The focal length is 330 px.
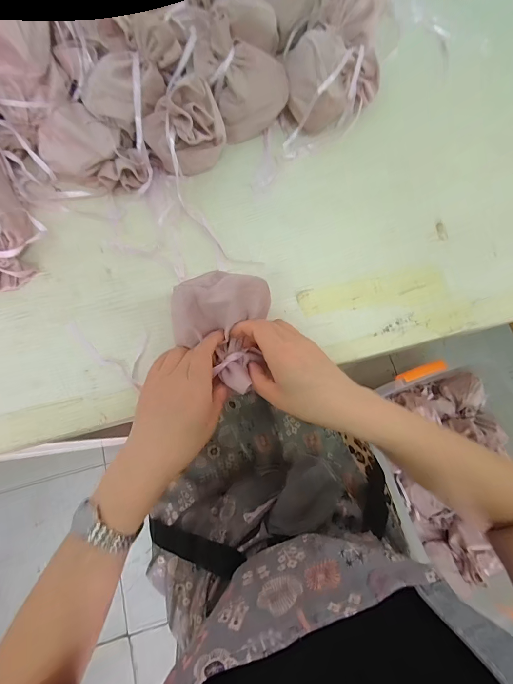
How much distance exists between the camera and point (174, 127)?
1.209ft

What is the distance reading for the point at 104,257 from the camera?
39.9cm

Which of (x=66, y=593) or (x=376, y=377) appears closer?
(x=66, y=593)

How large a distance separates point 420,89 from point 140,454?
2.010ft

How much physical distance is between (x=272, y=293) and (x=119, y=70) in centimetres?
30.1

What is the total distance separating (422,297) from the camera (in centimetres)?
39.3

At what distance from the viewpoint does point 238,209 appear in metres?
0.417

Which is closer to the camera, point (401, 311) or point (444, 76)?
point (401, 311)

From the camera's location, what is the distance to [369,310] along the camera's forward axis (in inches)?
15.33

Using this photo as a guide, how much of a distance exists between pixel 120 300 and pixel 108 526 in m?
0.235

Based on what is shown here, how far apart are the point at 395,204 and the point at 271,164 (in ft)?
0.557

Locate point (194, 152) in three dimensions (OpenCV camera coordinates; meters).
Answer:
(-0.076, -0.231, 0.403)

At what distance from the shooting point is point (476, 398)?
0.840 m

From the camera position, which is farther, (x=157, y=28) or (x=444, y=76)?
(x=444, y=76)

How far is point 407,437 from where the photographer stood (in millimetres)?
293

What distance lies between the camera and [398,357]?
3.732 feet

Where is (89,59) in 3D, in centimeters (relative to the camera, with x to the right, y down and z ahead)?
(-20.3, -34.3, 40.1)

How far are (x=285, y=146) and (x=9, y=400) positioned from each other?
459 mm

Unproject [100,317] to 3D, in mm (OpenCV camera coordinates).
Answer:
(-180, -28, 382)

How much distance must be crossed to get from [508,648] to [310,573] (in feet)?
0.427

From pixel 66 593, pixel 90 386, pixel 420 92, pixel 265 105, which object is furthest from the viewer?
pixel 420 92

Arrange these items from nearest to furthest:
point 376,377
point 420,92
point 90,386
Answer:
point 90,386
point 420,92
point 376,377

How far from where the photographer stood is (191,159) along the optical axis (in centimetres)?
40.9
